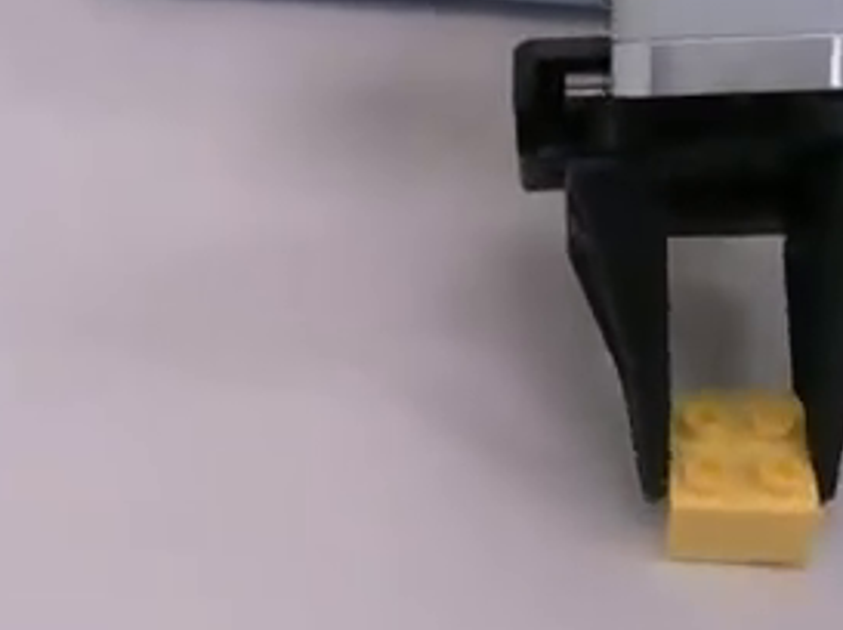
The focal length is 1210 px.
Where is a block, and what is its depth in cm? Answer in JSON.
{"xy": [742, 474], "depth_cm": 27.3}
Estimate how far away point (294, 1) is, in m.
0.478
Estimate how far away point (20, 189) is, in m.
0.392
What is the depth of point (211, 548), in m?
0.286
